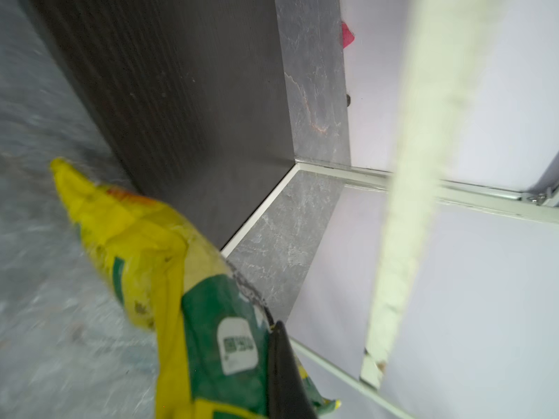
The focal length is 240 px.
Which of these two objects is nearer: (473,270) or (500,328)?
(500,328)

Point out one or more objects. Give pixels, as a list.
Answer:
- yellow-and-green fertilizer bag (178, 282)

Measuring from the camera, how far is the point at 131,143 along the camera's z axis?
0.147 metres

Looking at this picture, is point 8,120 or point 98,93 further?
point 98,93

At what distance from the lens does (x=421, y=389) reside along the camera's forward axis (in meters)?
0.423

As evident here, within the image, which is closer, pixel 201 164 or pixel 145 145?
pixel 145 145

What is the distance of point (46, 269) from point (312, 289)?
480 mm

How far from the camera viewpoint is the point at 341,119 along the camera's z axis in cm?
48.4

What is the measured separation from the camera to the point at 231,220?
0.252m

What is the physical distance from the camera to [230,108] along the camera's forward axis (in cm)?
21.0

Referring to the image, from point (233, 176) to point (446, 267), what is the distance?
498 millimetres

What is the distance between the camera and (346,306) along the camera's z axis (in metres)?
0.512

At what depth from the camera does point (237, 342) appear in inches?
2.68

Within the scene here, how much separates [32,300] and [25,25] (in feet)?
0.442

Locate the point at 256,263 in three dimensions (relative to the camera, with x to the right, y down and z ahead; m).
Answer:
(-0.034, 0.070, 0.330)

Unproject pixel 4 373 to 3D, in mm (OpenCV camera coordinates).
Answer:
(-156, 87, 125)

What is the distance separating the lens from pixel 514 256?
0.498 metres

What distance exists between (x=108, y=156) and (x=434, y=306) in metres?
0.571
